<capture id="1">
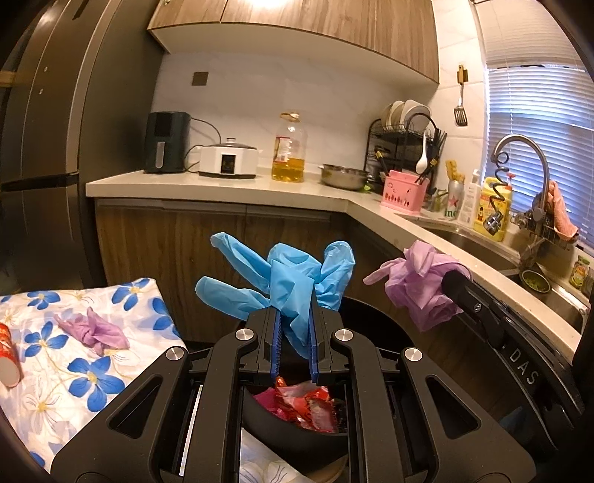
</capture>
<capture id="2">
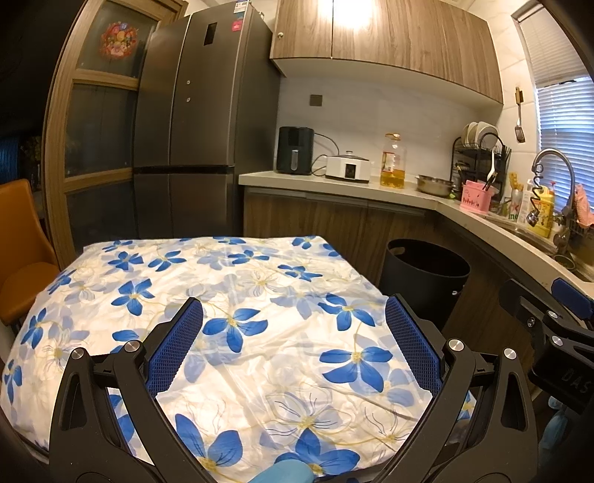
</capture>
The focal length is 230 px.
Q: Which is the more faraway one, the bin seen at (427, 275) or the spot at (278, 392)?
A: The bin seen at (427, 275) is further.
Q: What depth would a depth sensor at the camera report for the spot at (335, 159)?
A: Approximately 1.216 meters.
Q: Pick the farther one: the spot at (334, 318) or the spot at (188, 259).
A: The farther one is the spot at (188, 259).
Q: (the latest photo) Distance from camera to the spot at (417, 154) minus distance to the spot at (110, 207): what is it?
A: 0.316 meters more distance.
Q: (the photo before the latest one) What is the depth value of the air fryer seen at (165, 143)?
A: Somewhere near 0.838 meters.
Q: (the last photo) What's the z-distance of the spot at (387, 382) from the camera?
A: Roughly 0.238 meters from the viewpoint.
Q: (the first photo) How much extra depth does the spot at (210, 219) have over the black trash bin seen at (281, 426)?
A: 0.579 meters more distance.
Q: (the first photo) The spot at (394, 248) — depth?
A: About 0.517 meters.
